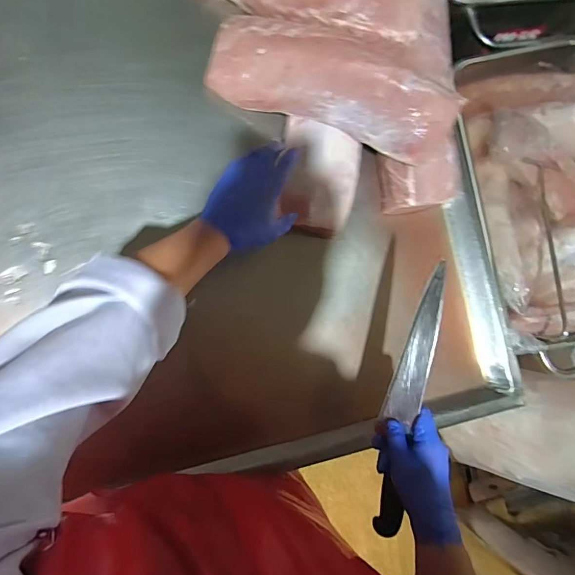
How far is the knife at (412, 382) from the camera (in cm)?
49.7
